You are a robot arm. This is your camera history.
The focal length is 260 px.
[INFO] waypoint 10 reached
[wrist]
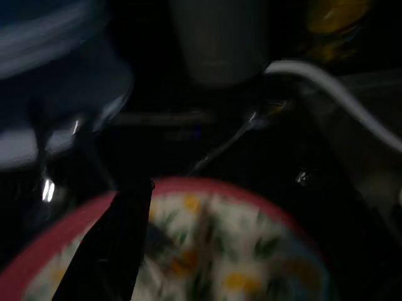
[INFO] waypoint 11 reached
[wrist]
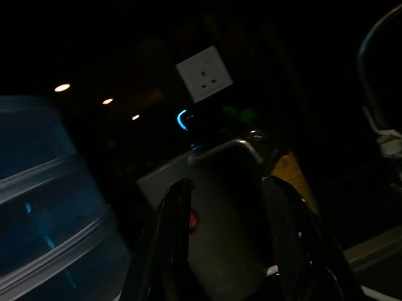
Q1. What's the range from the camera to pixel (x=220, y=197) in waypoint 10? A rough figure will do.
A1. 18 cm

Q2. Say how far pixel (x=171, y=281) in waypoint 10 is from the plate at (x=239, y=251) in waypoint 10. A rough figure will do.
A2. 4 cm

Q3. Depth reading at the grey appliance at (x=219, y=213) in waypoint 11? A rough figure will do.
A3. 38 cm

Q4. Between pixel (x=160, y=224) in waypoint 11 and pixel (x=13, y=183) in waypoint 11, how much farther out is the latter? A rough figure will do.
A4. 21 cm

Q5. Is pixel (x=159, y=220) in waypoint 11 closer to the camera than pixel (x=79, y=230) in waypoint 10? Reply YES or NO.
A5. YES

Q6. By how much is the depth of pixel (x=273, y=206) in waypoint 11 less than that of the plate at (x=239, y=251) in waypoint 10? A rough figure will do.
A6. 6 cm

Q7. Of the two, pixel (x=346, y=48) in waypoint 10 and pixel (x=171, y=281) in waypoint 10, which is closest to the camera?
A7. pixel (x=171, y=281) in waypoint 10

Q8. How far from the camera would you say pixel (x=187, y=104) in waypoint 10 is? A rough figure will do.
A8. 30 cm

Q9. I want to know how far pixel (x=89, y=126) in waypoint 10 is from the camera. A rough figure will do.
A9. 27 cm

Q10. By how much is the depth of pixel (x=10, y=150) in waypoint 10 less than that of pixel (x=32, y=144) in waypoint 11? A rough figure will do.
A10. 17 cm

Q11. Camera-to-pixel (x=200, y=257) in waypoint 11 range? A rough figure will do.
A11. 38 cm

